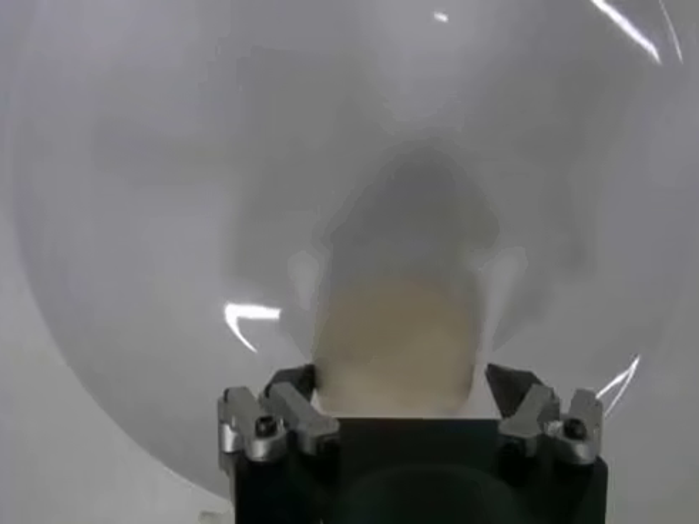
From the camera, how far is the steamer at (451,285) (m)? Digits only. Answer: No steamer in this image
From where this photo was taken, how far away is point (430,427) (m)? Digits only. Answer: 0.160
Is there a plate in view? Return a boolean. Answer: True
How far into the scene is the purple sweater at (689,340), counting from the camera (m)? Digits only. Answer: No purple sweater in view
